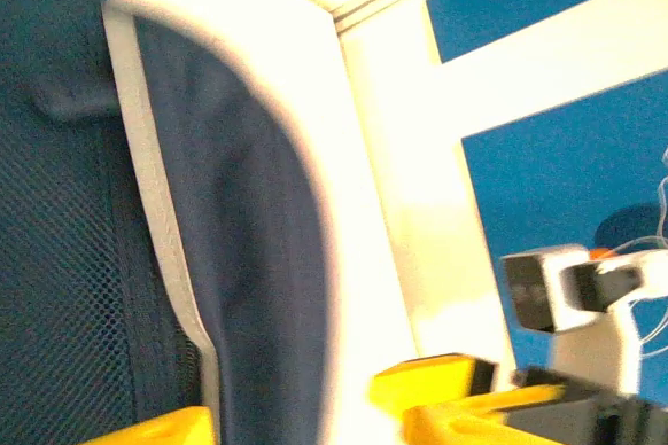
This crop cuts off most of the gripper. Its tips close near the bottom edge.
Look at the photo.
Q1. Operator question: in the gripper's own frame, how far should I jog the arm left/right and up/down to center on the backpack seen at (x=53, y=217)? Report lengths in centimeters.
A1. The in-plane displacement from the gripper axis to the backpack seen at (x=53, y=217) amounts to 15.6 centimeters left and 2.5 centimeters down.

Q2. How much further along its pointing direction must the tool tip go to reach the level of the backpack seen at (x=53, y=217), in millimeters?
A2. The along-axis distance from the fingertips to the backpack seen at (x=53, y=217) works out to 183 millimeters.

